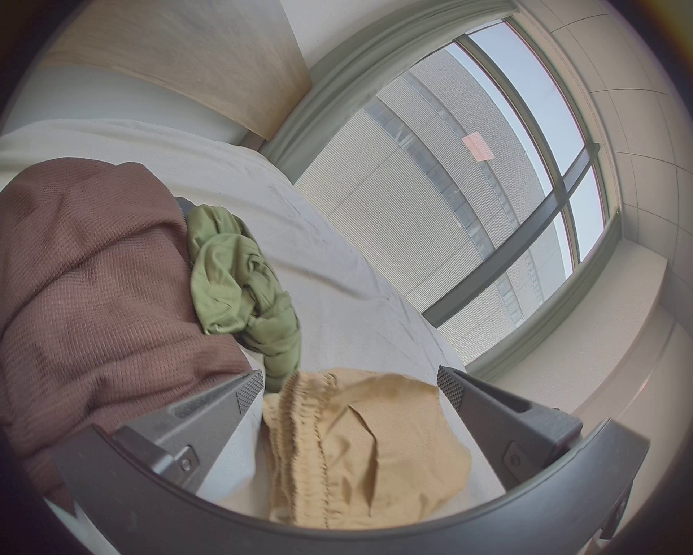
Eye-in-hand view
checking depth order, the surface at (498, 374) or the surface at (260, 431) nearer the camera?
the surface at (260, 431)
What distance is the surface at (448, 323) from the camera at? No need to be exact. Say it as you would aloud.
one hundred thirty-seven centimetres
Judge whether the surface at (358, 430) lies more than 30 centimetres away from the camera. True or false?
false
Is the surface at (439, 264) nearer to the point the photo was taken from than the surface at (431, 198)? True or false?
false
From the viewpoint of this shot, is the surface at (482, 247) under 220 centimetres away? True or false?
true
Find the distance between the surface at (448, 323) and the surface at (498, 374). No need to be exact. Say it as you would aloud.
ninety-two centimetres
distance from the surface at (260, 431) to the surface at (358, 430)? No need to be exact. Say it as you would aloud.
eight centimetres
